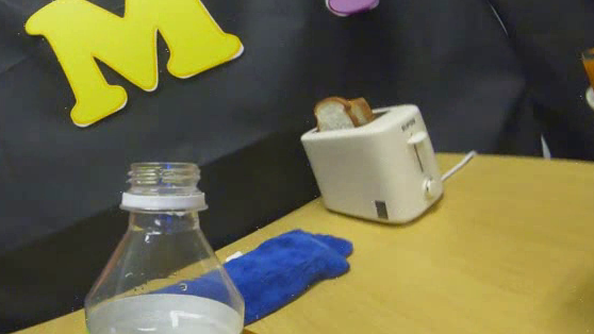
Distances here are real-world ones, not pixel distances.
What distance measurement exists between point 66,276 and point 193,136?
1.121ft

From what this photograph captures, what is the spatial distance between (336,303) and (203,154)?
318 mm

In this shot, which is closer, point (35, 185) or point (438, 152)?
point (35, 185)

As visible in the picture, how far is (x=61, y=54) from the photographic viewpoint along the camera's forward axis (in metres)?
0.413

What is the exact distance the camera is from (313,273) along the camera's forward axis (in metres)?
0.382

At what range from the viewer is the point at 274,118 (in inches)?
22.07

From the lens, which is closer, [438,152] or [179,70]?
[179,70]

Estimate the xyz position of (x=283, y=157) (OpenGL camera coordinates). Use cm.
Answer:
(-2.2, 1.7, -57.6)

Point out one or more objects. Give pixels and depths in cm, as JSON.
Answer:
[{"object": "blue cloth", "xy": [271, 272], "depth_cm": 38.6}, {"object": "toaster", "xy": [372, 166], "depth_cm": 44.3}]

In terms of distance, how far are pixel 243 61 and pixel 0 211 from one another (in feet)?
1.635

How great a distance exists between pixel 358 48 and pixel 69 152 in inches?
21.82

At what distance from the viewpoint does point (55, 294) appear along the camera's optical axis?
42.1 cm

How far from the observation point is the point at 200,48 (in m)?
0.509

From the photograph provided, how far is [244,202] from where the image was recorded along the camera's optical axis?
55.4 cm

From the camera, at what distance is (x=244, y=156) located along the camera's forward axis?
54.0 cm

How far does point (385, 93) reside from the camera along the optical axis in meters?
0.642

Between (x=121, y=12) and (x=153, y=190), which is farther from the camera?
(x=121, y=12)

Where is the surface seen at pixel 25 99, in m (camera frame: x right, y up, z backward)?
(-0.411, 0.138, -0.393)
